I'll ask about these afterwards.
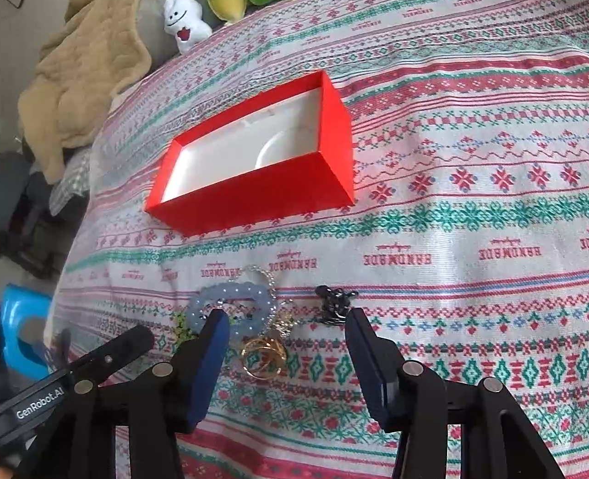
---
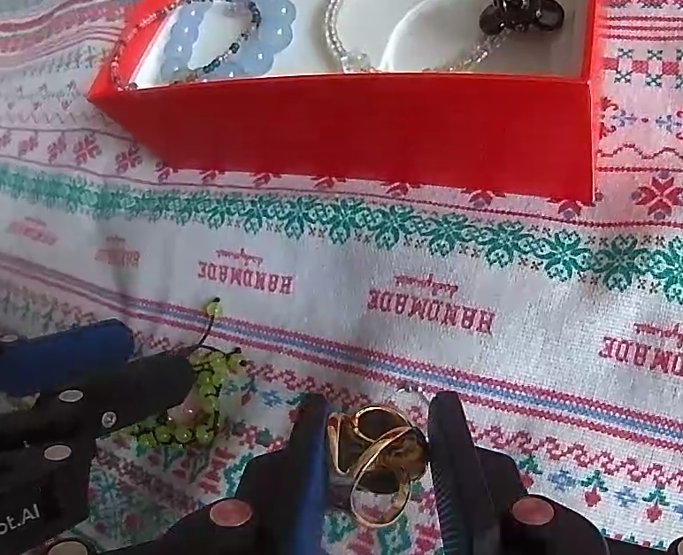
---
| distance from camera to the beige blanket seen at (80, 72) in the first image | 669 mm |
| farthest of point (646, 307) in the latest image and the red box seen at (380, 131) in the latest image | the red box seen at (380, 131) in the latest image |
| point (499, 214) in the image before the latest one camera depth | 135 mm |
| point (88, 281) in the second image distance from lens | 225 mm |
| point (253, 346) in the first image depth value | 180 mm |
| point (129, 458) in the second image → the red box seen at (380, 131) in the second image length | 145 mm |
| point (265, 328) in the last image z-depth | 183 mm |
